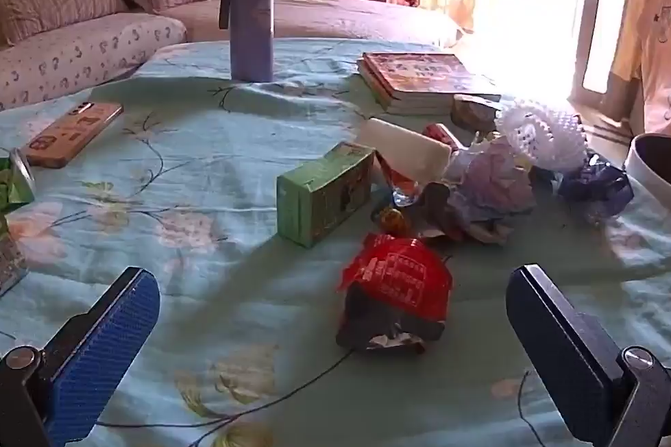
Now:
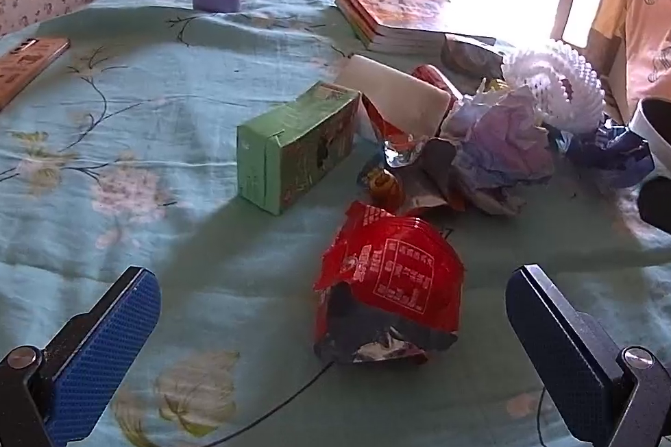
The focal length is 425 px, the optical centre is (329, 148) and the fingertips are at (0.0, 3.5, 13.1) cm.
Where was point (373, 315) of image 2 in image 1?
[381, 314]
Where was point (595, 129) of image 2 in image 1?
[580, 167]
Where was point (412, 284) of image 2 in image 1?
[407, 285]
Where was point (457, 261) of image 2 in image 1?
[445, 270]
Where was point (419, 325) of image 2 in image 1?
[414, 316]
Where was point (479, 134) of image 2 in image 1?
[469, 178]
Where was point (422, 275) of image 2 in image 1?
[415, 278]
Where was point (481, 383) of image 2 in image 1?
[470, 369]
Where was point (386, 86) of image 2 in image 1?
[396, 143]
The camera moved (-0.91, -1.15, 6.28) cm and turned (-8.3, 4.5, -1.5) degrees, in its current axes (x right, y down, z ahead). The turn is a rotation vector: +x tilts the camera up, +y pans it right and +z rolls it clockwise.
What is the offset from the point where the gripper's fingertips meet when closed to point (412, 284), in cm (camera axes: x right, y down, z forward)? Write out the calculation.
Same point in image 1: (407, 285)
Lens distortion: small
Without the rotation = (407, 285) rotated by (8.3, -4.5, 1.5) degrees = (368, 220)
Disparity in y = 220 - 284 = -64 px
Pixels from centre = 220 - 148 = 72 px
Depth = (focal length × move down - pixels from centre × move ahead) / disparity = (425 × (-1.15) - 72 × 6.28) / (-64) = (-488.75 - 452.16) / (-64) = -940.91 / (-64) = 14.7 cm
Right of the camera ≈ 3.0 cm
Down from the camera ≈ 5.0 cm
From the fingertips = (right, down, depth) - fingertips = (3.0, 5.0, 14.7) - (0.0, 3.5, 13.1) = (3.0, 1.5, 1.6) cm
If I closed now, would that point be between the fingertips? no
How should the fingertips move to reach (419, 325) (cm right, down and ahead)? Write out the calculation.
Same point in image 1: (414, 316)
Lens distortion: noticeable, but triangulation still works here
Without the rotation = (414, 316) rotated by (8.3, -4.5, 1.5) degrees = (373, 248)
Disparity in y = 248 - 325 = -77 px
Pixels from centre = 248 - 148 = 100 px
Depth = (focal length × move down - pixels from centre × move ahead) / disparity = (425 × (-1.15) - 100 × 6.28) / (-77) = (-488.75 - 628) / (-77) = -1116.75 / (-77) = 14.5 cm
Right of the camera ≈ 3.3 cm
Down from the camera ≈ 6.5 cm
From the fingertips = (right, down, depth) - fingertips = (3.3, 6.5, 14.5) - (0.0, 3.5, 13.1) = (3.3, 3.0, 1.4) cm
If I closed now, would that point be between the fingertips? no
